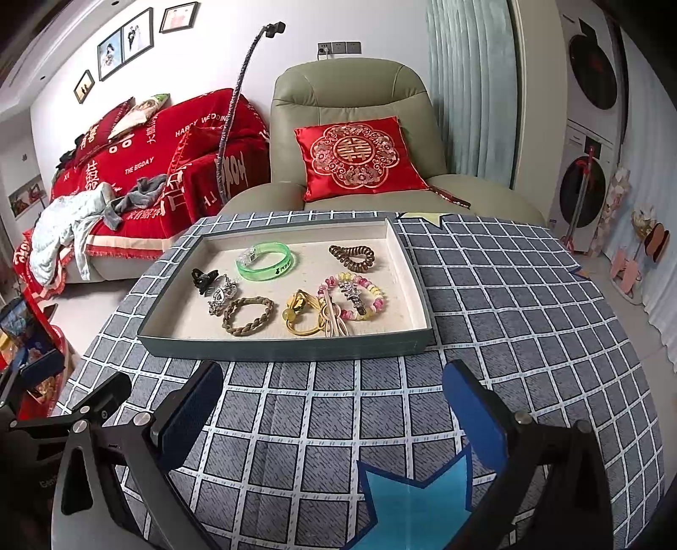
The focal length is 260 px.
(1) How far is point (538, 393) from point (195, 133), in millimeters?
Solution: That's roughly 1242 millimeters.
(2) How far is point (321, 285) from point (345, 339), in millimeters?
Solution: That's roughly 98 millimeters.
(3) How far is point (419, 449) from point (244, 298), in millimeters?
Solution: That's roughly 236 millimeters.
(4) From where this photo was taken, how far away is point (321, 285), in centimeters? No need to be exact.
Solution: The camera is 29 centimeters from point (321, 285).
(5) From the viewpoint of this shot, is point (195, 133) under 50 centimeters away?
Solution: no
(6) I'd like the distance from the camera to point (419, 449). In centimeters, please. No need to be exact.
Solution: About 16 centimeters from the camera.
